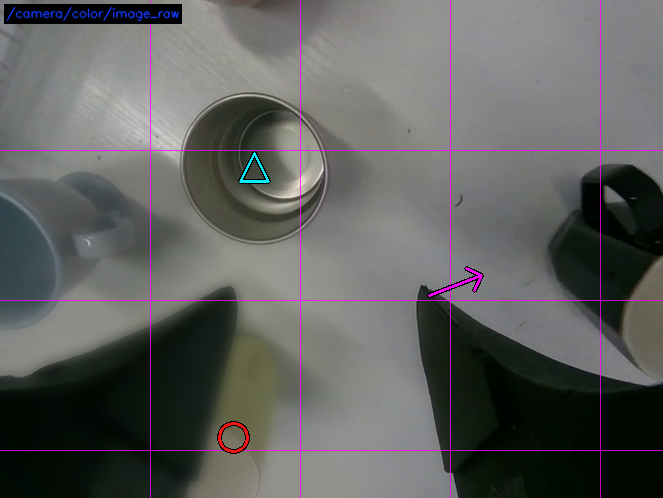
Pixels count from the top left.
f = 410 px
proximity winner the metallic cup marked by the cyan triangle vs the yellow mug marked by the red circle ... the yellow mug
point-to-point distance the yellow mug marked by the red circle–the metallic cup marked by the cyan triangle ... 17.6 centimetres
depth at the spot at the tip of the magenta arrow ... 31.1 centimetres
